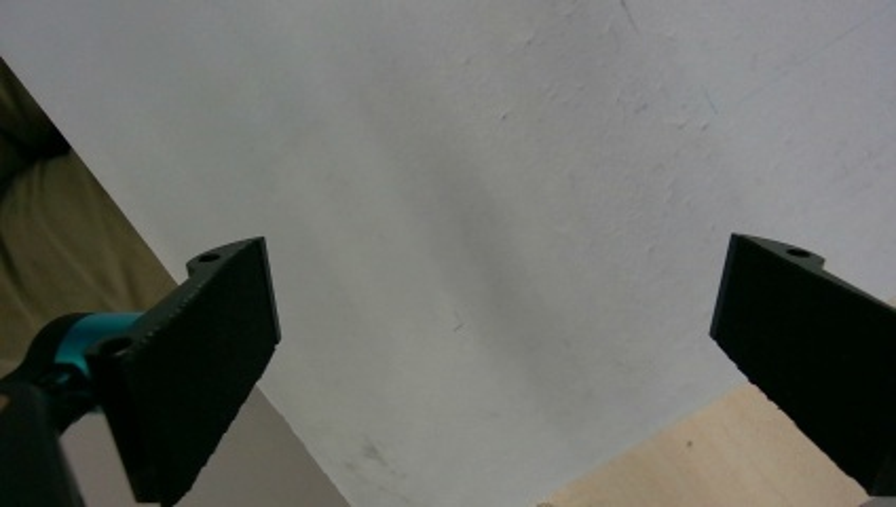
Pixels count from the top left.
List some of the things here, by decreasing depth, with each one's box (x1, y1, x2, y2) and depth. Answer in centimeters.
olive green fabric: [0, 61, 173, 376]; 32.8 cm
light wooden board: [541, 384, 866, 507]; 23.5 cm

